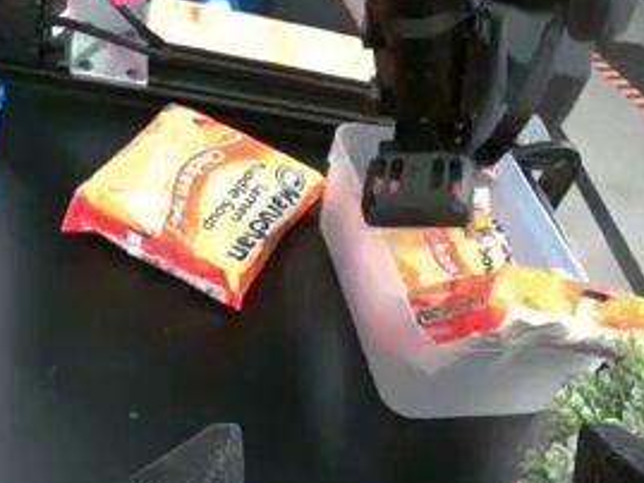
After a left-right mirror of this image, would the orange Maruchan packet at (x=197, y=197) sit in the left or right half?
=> Right
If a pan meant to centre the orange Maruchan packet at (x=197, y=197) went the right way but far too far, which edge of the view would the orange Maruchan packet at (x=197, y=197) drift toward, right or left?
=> Right
